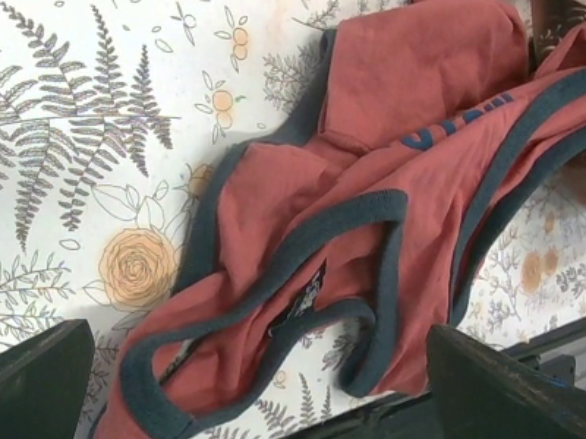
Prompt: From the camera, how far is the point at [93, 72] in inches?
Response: 10.1 in

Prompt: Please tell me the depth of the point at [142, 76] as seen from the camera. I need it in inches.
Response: 10.8 in

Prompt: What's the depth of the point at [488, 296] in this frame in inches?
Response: 19.6 in

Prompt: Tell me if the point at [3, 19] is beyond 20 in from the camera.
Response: no

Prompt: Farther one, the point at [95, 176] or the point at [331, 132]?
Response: the point at [331, 132]

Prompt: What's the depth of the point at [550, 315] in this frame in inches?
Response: 22.9 in

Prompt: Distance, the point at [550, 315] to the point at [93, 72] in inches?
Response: 19.7 in

